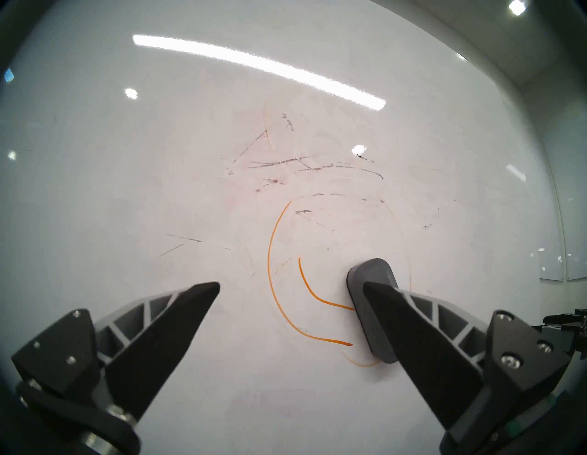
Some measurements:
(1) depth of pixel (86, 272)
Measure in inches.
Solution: 7.6
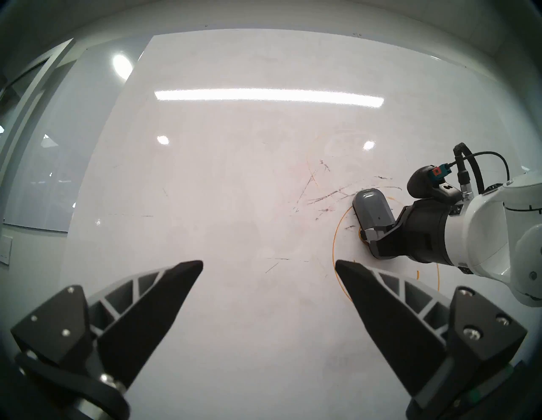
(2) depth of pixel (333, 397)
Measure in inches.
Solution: 10.6
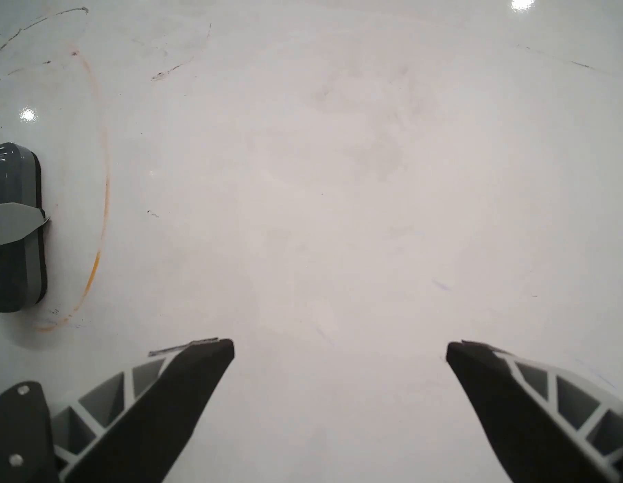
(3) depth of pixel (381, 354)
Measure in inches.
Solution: 8.4
